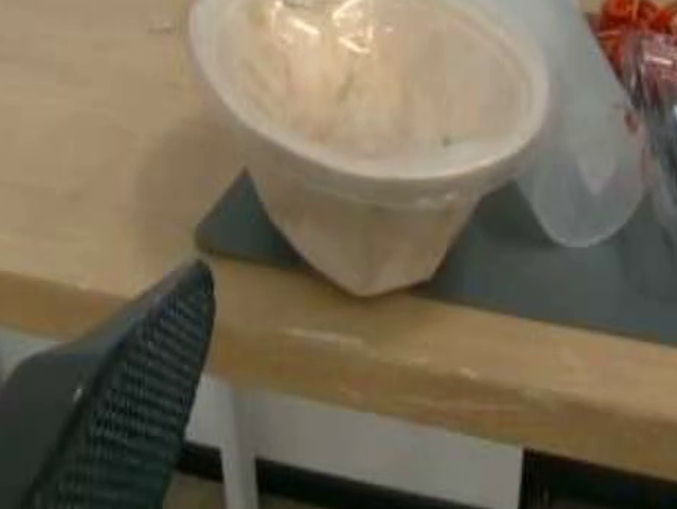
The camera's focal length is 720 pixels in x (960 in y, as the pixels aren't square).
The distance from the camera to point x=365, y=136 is 35.0 cm.
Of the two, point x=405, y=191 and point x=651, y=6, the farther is point x=651, y=6.
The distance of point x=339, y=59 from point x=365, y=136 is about 3.7 cm.
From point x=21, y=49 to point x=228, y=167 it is 20.2 cm.
